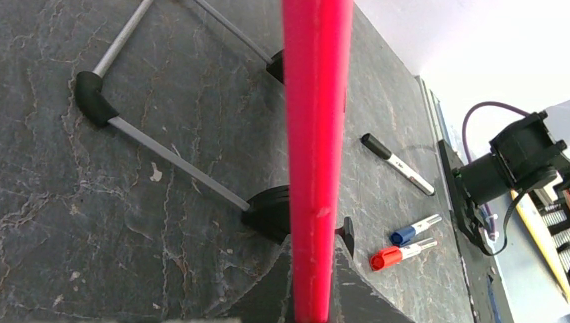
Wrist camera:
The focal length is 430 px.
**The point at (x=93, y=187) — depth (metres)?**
About 0.182 metres

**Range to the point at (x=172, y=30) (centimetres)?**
About 28.4 centimetres

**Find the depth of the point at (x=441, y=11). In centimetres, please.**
About 76.7 centimetres

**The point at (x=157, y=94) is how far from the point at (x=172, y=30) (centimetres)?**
About 6.2 centimetres

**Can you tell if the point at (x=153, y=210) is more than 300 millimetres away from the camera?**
No

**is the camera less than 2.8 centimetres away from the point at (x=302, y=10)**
No

